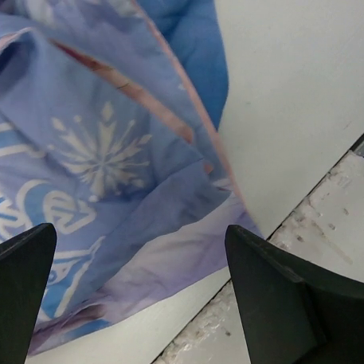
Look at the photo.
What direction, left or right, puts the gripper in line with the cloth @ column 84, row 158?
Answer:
Left!
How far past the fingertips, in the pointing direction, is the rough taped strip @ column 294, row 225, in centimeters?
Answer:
7.3cm from the fingertips.
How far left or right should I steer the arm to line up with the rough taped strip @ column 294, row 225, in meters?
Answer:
Roughly 0.132m to the right.
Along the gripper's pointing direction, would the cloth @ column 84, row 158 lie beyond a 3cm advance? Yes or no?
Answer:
yes
